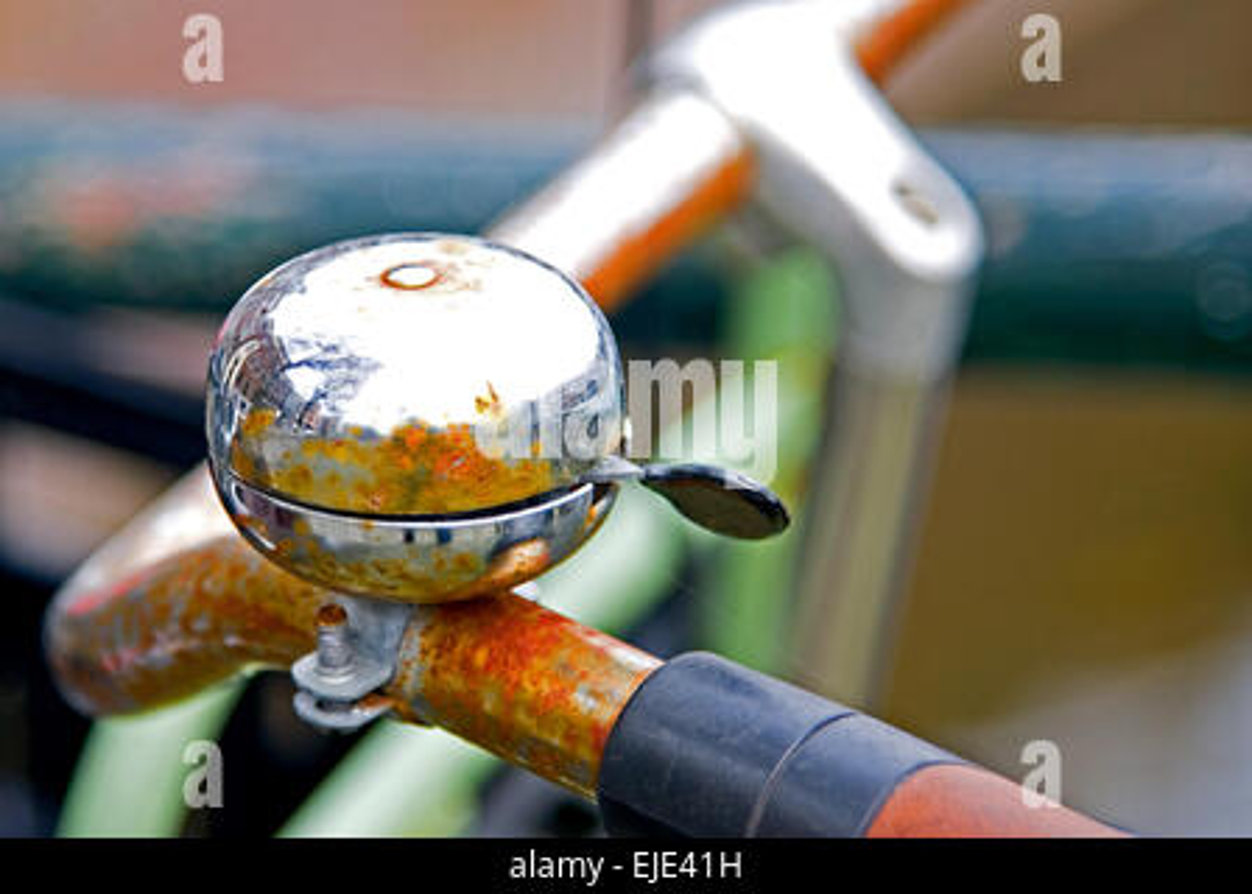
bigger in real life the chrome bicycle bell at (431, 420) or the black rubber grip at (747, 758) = The chrome bicycle bell.
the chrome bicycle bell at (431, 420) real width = 53 millimetres.
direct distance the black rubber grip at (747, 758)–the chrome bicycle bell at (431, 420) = 65 millimetres.
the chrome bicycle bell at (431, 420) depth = 342 millimetres.
